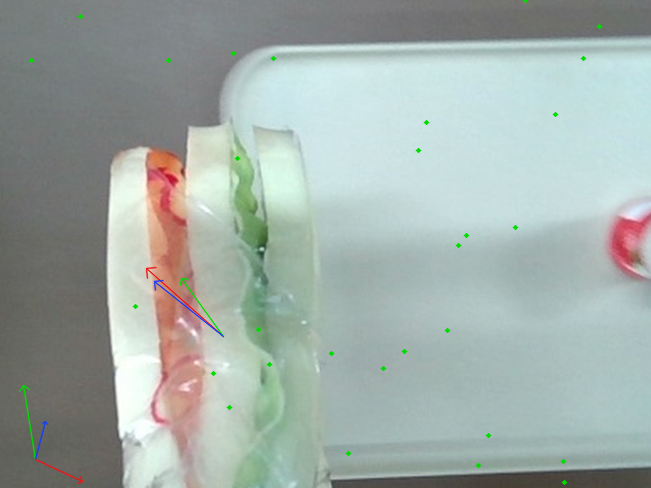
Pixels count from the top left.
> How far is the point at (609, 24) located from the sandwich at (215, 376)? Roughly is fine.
36 cm.
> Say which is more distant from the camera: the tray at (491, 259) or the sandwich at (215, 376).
The tray.
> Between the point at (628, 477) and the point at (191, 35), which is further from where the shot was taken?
The point at (628, 477).
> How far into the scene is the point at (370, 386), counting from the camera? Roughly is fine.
41 cm.
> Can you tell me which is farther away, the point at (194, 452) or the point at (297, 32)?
The point at (297, 32).
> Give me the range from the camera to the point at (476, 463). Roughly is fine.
42 cm.
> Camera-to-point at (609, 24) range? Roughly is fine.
39 cm.
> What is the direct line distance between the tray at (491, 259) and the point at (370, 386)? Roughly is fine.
11 cm.
